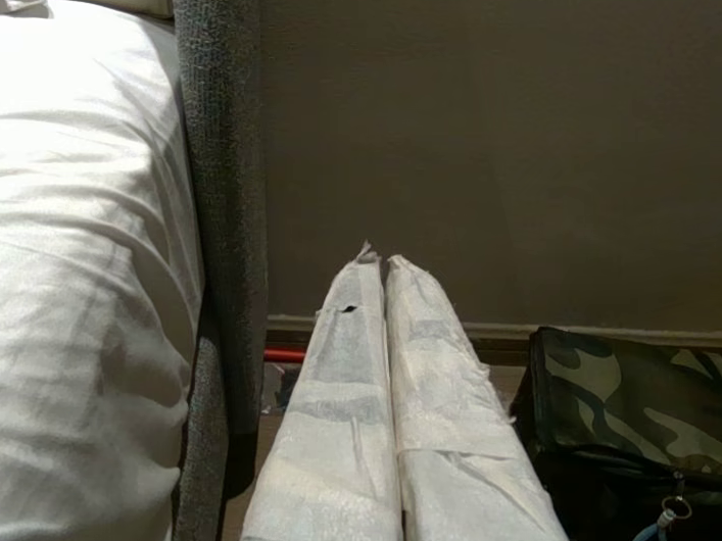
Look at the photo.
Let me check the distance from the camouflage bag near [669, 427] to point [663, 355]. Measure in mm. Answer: It comes to 108 mm.
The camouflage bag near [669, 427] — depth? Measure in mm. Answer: Around 772 mm.
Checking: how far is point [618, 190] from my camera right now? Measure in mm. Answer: Estimated at 889 mm.
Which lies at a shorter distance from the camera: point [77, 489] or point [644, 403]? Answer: Point [77, 489] is closer.
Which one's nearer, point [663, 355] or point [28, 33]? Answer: Point [28, 33], I think.
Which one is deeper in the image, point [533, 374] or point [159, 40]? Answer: Point [533, 374] lies farther out.
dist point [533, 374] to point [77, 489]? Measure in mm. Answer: approx 653 mm
